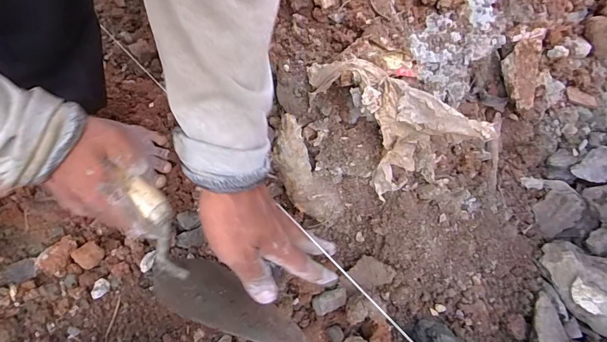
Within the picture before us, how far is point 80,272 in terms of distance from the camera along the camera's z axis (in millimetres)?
432

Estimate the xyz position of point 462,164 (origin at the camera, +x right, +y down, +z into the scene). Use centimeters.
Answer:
(22.7, -0.9, 50.7)

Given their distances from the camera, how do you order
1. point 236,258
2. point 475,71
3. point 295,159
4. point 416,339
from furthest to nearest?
point 475,71
point 416,339
point 295,159
point 236,258

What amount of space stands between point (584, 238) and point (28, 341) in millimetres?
724

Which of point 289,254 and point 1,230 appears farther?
point 1,230

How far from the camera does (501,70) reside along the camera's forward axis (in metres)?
0.544

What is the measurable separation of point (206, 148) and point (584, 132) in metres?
0.591

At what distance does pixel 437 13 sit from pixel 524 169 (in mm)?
297

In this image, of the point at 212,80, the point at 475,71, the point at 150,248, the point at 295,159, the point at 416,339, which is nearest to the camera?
the point at 212,80

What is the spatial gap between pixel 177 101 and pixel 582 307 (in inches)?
20.68

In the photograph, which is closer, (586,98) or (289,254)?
(289,254)

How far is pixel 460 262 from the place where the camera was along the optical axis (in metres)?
0.470

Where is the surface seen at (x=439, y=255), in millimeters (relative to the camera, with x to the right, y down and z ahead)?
(177, 110, 463)

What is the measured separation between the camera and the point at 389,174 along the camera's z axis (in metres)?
0.415

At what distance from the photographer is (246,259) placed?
275 millimetres

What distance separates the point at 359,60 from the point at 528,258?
14.32 inches

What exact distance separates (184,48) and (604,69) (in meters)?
0.712

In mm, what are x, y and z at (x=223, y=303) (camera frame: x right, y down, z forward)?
(-74, 123, 330)

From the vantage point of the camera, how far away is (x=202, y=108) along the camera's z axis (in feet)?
0.812

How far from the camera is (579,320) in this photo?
452 mm

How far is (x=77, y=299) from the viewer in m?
0.418

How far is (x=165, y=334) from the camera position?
41.9 cm

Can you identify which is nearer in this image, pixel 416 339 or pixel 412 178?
pixel 416 339
